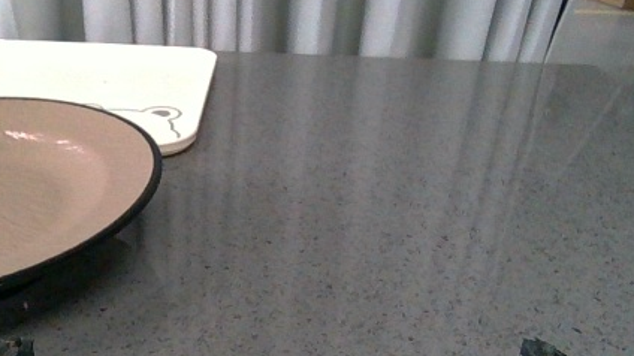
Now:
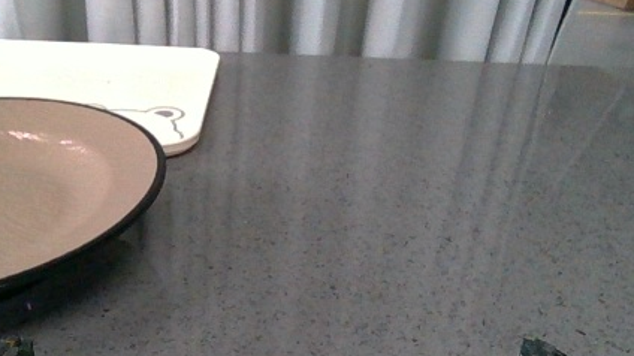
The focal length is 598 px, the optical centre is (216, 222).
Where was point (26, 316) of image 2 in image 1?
[22, 315]
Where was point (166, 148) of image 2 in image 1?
[163, 148]
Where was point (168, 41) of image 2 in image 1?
[165, 40]
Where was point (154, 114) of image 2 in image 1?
[151, 113]
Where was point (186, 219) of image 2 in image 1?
[182, 218]
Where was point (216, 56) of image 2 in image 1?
[213, 55]
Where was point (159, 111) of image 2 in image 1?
[156, 110]
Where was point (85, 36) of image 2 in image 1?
[83, 36]
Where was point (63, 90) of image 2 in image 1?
[60, 90]
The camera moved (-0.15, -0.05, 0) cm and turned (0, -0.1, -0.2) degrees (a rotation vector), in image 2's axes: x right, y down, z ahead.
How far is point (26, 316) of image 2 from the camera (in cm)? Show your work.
Match in image 1: (22, 315)
Lens distortion: small
With the camera's turn undone = (22, 315) rotated by (0, 0.1, 0.2) degrees = (23, 314)
Shift in x = 23 - 26 = -3 px, too small to triangulate
Depth ~ 28.5 cm
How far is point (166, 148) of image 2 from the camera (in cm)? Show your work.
Match in image 1: (163, 148)
Lens distortion: small
With the camera's turn undone = (163, 148) rotated by (0, 0.1, 0.2) degrees = (164, 148)
Shift in x = 164 - 166 = -2 px, too small to triangulate
Depth ~ 44.7 cm
